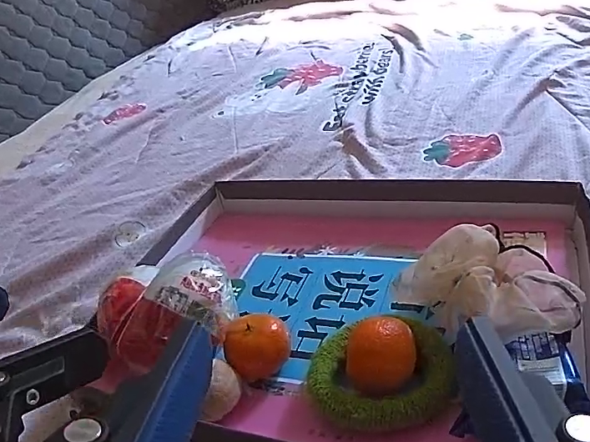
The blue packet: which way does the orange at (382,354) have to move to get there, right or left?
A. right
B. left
A.
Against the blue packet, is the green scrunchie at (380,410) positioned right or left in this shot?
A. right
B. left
B.
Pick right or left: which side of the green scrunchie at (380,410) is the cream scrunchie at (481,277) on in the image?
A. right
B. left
A.
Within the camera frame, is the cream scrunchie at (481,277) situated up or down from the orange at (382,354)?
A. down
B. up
B.
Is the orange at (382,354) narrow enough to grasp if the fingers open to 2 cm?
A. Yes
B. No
B.
